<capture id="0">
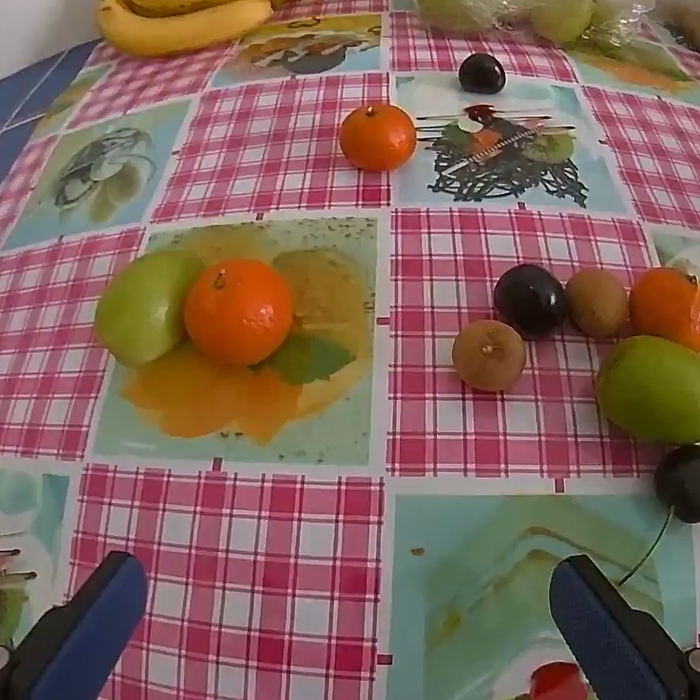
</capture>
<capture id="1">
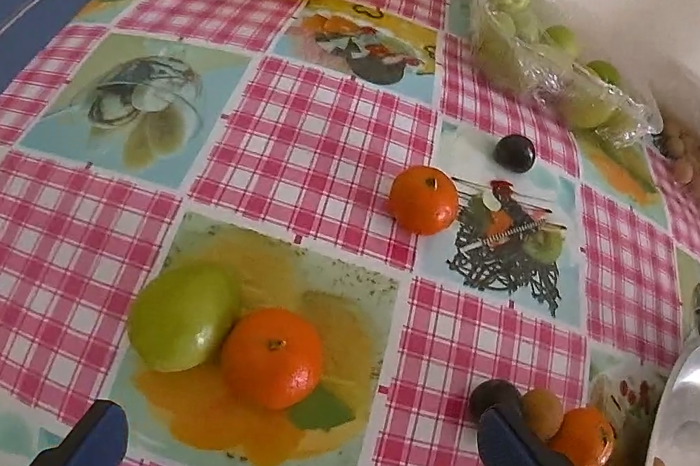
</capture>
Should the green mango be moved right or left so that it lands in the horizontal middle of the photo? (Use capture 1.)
Right

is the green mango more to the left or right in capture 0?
Right

